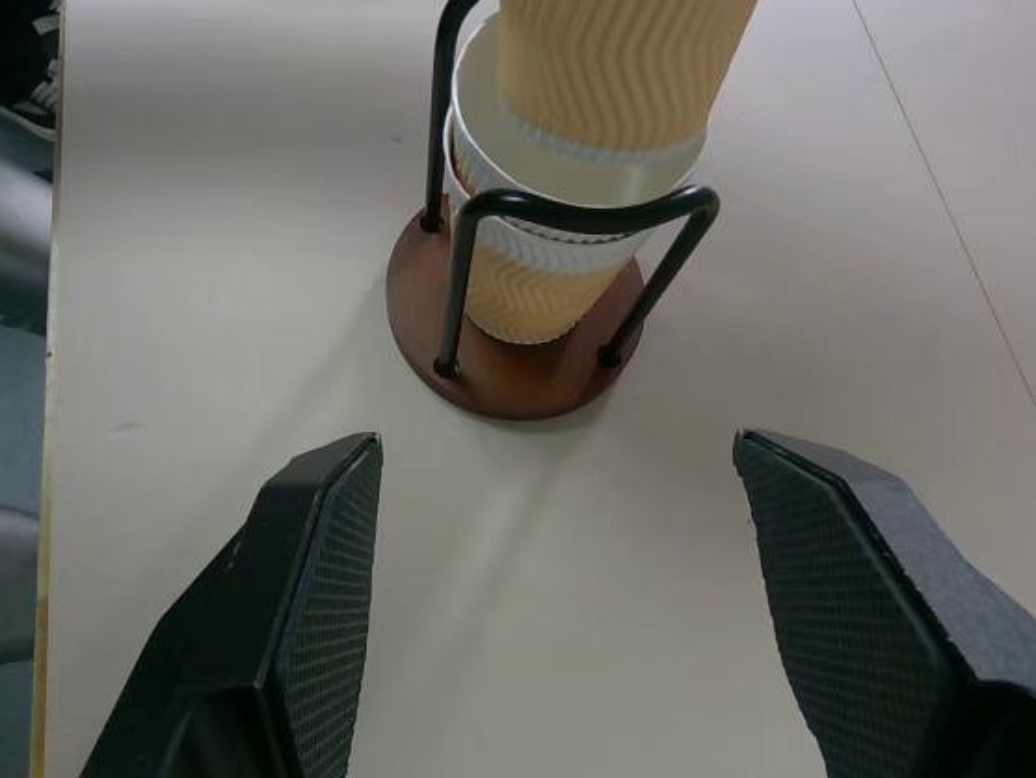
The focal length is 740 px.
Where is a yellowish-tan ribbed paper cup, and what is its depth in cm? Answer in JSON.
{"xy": [622, 25], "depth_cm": 14.3}
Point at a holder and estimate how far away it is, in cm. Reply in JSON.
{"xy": [504, 380], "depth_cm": 28.2}
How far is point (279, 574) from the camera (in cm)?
6.8
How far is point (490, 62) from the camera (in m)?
0.197
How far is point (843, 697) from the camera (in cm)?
7.4
